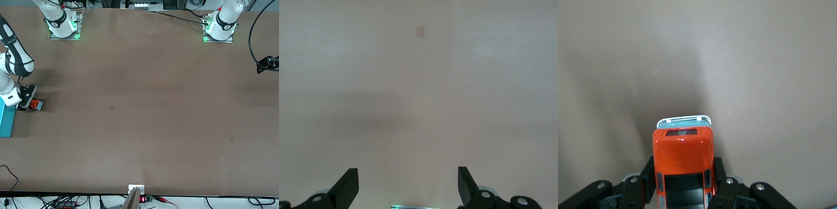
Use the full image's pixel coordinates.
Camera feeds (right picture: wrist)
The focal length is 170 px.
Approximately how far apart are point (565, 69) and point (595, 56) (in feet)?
0.103

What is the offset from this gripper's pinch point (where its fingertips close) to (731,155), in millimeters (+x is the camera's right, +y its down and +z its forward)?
(45, -7, 13)

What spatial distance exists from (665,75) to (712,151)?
87 mm

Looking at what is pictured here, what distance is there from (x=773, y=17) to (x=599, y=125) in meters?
0.202

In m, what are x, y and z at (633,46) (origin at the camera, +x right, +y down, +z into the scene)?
(-0.063, -0.057, 0.160)

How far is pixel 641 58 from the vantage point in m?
0.162

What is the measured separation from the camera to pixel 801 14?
0.540ft

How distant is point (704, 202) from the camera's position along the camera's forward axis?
11.9 cm

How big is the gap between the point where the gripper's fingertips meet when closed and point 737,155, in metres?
0.053

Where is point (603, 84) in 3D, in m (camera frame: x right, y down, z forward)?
(-0.092, -0.020, 0.163)

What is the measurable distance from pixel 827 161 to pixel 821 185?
0.092ft

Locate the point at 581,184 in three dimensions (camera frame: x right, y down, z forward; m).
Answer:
(-0.121, 0.083, 0.173)

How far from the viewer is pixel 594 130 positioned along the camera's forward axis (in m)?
0.168

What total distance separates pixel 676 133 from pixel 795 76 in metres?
0.134

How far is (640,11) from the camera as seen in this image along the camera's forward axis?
15.7 cm

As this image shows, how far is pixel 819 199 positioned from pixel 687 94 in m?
0.189

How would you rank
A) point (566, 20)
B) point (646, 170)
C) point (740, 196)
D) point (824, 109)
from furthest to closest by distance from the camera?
point (824, 109) > point (566, 20) > point (646, 170) > point (740, 196)

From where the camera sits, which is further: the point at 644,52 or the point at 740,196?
the point at 644,52

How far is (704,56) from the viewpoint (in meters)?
0.165

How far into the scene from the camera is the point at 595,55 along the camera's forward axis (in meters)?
0.160

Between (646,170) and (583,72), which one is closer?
(646,170)

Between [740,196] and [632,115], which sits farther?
[632,115]

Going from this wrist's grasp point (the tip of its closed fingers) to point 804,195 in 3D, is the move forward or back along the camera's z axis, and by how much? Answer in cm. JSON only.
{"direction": "forward", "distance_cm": 2.2}

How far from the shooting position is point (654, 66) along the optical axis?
0.164m

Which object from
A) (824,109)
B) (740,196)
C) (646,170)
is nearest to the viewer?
(740,196)

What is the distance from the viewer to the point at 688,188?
0.118 m

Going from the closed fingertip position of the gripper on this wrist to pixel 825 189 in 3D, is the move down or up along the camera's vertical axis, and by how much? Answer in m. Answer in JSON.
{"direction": "down", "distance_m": 0.035}
